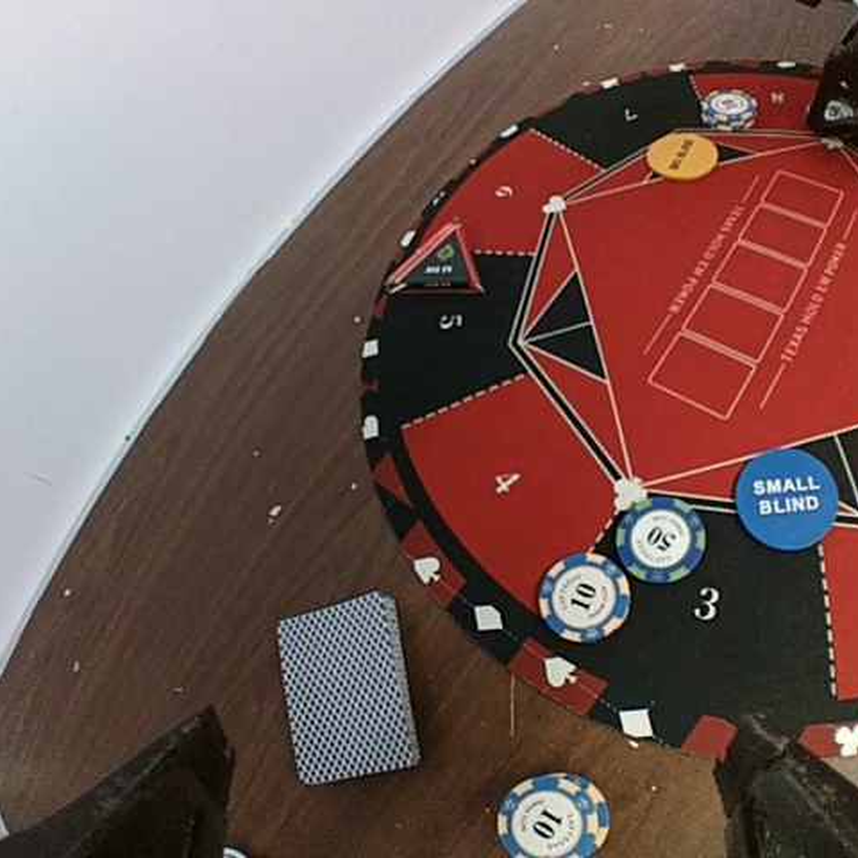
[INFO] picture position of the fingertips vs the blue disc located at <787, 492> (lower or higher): lower
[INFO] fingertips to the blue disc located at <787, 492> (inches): 8.3
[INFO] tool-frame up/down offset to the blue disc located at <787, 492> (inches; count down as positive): 1.3
